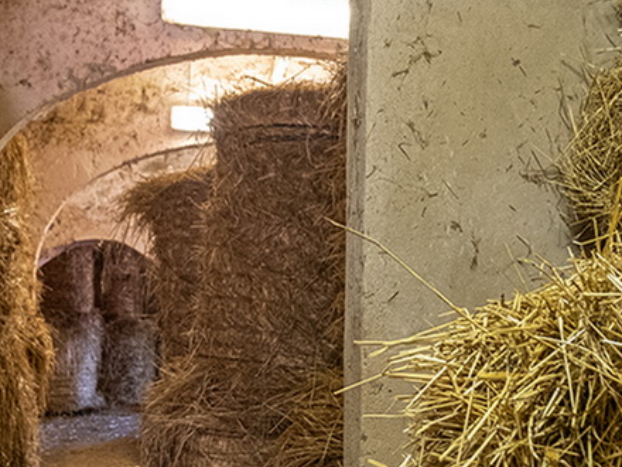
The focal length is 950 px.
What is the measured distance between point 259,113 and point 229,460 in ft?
3.98

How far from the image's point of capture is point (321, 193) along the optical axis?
10.4ft

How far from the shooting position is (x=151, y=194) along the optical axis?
4.32m

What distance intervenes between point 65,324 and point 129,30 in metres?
7.50

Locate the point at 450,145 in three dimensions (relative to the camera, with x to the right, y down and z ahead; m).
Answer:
(0.28, -0.18, 1.99)

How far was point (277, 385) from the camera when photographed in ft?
10.6

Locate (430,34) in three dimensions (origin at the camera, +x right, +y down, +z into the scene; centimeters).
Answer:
(24, -41, 201)

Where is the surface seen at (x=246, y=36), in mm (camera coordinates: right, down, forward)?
(-373, -1122, 5485)

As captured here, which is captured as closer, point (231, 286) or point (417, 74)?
point (417, 74)

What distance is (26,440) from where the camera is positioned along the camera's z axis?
15.7ft

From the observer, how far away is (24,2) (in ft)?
17.2

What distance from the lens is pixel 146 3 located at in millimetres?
5354

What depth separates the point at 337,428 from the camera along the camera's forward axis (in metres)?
2.93

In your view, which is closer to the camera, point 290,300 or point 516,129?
point 516,129

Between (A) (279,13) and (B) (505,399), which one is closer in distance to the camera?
(B) (505,399)

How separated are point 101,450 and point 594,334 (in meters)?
9.12

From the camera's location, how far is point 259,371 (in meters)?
3.27

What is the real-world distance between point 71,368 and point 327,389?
9.51 meters

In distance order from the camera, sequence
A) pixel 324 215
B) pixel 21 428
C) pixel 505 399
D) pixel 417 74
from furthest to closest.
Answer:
pixel 21 428 > pixel 324 215 > pixel 417 74 > pixel 505 399

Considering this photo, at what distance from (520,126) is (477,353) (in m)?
0.97

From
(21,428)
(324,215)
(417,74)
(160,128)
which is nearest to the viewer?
(417,74)

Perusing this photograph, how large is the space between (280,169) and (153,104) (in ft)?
18.5

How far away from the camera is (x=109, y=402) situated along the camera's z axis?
1242 cm
